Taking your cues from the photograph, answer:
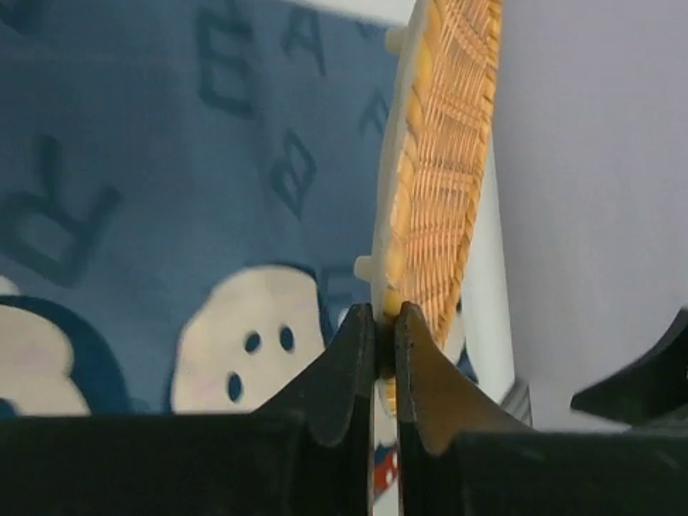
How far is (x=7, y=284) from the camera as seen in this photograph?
0.242 meters

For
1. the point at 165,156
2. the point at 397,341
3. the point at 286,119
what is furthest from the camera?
the point at 286,119

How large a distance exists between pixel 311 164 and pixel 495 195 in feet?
1.376

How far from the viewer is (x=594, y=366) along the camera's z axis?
0.803m

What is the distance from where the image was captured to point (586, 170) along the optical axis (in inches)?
28.91

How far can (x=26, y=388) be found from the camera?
0.812 feet

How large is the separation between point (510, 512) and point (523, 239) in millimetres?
818

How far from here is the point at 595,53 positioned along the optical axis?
27.23 inches

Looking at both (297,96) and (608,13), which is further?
(608,13)

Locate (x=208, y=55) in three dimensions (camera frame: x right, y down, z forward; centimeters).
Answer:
(-8.0, -12.0, 33.1)

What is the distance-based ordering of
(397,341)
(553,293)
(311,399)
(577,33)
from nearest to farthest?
(311,399) < (397,341) < (577,33) < (553,293)

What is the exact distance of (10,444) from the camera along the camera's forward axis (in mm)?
35

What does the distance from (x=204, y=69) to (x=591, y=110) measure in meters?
0.570

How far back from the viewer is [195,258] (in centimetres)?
32.3

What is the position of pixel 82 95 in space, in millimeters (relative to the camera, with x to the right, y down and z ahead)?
(-124, -78, 269)

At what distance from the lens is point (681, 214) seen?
2.251ft

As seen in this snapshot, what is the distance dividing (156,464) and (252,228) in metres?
0.331

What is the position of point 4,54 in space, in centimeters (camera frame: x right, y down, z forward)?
(-14.4, -8.7, 24.1)

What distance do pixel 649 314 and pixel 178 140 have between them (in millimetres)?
686

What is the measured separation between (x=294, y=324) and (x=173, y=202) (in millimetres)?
127

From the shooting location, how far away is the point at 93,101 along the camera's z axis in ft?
0.897

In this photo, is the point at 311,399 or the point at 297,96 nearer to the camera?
the point at 311,399

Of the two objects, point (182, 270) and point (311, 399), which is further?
point (182, 270)
